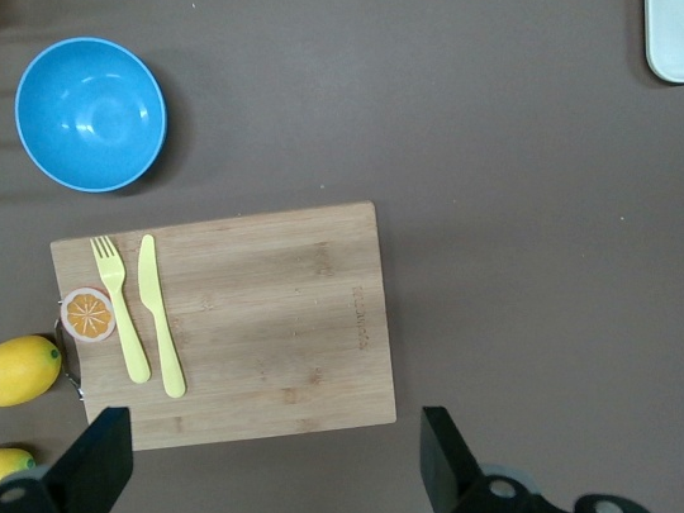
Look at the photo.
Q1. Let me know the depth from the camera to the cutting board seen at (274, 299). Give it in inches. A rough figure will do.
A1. 20 inches

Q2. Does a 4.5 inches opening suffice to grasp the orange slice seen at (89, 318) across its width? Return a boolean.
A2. True

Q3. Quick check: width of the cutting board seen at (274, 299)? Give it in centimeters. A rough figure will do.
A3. 32 centimeters

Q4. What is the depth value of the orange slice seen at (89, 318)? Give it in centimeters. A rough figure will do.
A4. 50 centimeters

